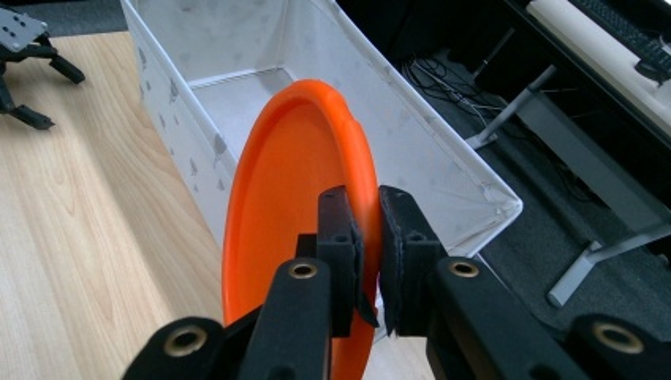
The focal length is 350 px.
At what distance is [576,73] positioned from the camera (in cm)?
91.0

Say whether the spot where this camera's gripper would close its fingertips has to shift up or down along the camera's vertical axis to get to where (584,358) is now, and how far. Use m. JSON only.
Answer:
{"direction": "down", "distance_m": 0.020}

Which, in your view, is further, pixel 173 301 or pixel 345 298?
pixel 173 301

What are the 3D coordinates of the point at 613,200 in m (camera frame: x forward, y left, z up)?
(1.436, -1.171, -0.045)

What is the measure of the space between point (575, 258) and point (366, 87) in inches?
62.81

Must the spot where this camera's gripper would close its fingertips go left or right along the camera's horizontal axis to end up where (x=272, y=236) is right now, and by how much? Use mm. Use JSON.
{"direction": "left", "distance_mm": 47}

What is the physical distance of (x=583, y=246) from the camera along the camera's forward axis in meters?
1.651

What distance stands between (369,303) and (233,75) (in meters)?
0.599

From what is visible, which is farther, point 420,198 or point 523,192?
point 523,192

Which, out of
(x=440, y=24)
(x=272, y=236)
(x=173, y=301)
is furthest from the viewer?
(x=440, y=24)

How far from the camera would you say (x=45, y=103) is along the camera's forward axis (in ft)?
1.581

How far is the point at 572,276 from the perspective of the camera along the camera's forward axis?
4.903 ft

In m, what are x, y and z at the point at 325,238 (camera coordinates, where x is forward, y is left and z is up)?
(0.079, 0.002, -0.011)

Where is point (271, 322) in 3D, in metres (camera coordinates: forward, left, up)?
(0.056, 0.010, -0.022)

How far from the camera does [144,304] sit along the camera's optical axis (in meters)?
0.393

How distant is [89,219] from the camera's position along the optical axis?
16.60 inches

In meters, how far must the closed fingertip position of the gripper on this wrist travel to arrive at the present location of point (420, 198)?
0.425

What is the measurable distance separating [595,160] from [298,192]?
5.470ft

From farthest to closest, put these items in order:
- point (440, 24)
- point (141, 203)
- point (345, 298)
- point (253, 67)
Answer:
1. point (440, 24)
2. point (253, 67)
3. point (141, 203)
4. point (345, 298)

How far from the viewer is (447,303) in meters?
0.064

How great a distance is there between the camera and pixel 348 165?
109mm

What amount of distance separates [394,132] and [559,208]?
1631 millimetres

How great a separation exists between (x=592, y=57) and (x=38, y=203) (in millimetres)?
1271

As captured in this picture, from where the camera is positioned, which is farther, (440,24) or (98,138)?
(440,24)

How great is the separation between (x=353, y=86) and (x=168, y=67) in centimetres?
28.6

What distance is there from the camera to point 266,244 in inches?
8.64

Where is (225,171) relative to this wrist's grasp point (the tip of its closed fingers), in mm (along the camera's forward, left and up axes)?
(204, 109, 23)
